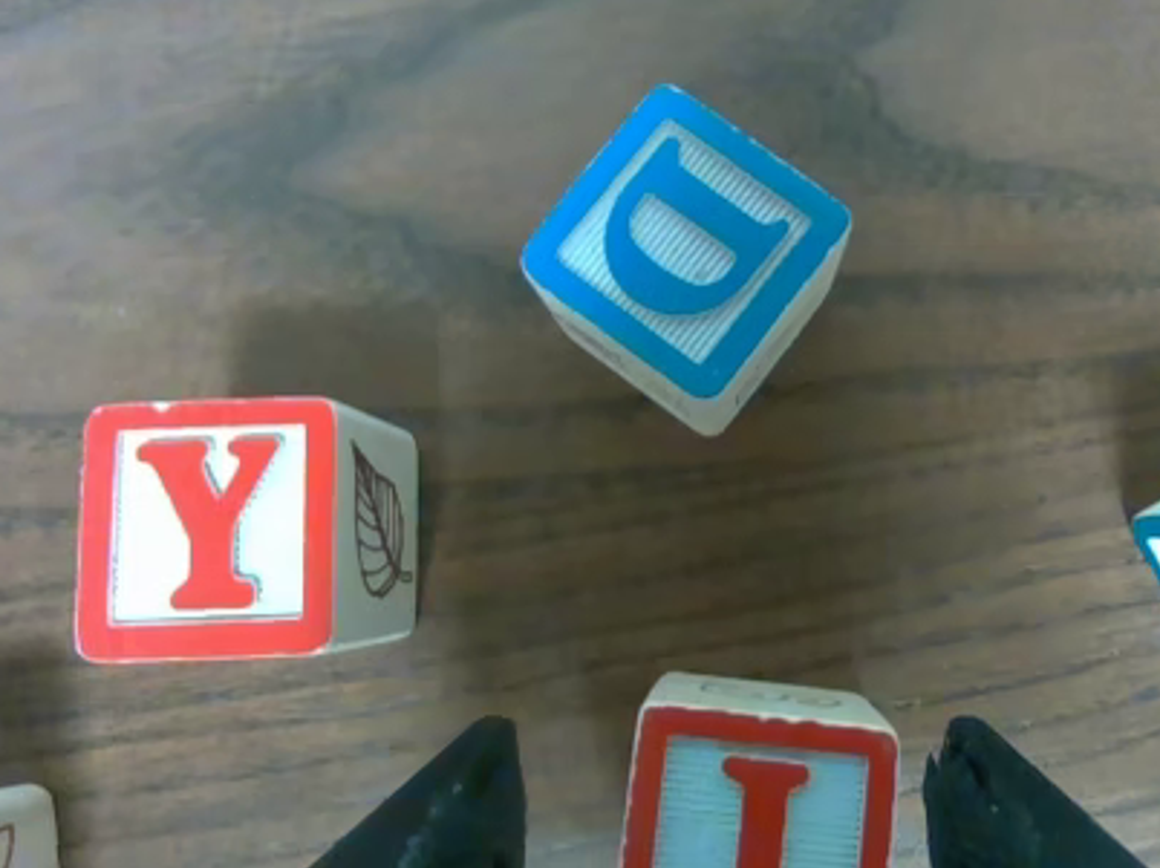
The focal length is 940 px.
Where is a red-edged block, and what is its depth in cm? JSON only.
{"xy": [246, 511], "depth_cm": 10.8}
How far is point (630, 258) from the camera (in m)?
0.11
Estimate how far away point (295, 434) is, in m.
0.11
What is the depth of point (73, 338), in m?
0.14
